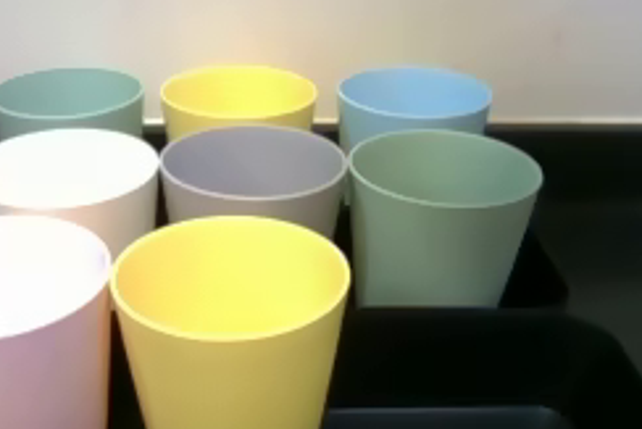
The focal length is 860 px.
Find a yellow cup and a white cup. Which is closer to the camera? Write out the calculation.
Yellow cup: pixel (227, 280), depth ~ 30.5 cm
White cup: pixel (69, 175), depth ~ 35.3 cm
Comparison: 30.5 < 35.3
Closer: yellow cup
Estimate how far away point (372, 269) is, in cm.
34.2
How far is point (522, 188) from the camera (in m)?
0.342
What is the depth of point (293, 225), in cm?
29.2
